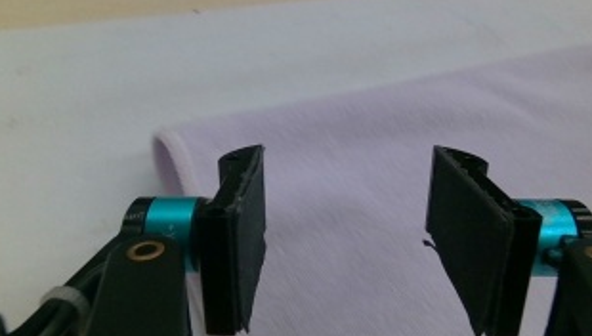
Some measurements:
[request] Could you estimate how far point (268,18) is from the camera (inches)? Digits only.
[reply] 10.2
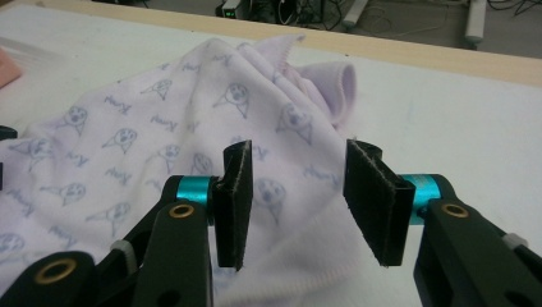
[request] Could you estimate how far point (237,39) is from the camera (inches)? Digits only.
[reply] 13.1
